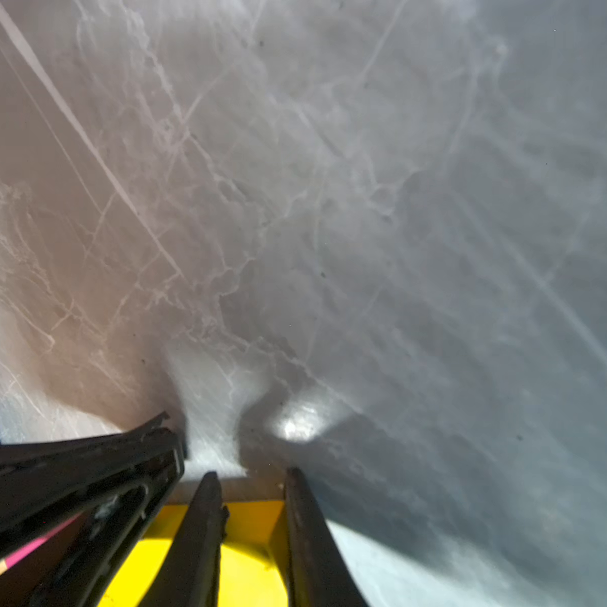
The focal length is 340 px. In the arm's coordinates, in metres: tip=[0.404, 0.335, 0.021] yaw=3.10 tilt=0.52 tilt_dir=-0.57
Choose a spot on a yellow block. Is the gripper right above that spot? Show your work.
Yellow block: pixel (253, 558)
Spot straight below the gripper: (266, 475)
Offset right in the picture ≈ 0.002 m
Offset up in the picture ≈ -0.012 m
Picture right, in the arm's axes = (cos(yaw), sin(yaw)) = (cos(3.10), sin(3.10)) = (-0.999, 0.042)
Picture up, in the arm's axes = (-sin(yaw), cos(yaw)) = (-0.042, -0.999)
Move = offset right × picture right + offset up × picture up = 0.002 × (-0.999, 0.042) + (-0.012) × (-0.042, -0.999) = (-0.001, 0.012) m
Target = tip + move = (0.404, 0.335) + (-0.001, 0.012) = (0.403, 0.347) m
Length of the move = √((-0.001)² + 0.012²) = 0.012 m
Lined up (within 0.02 m)? 0.012 < 0.02, so yes
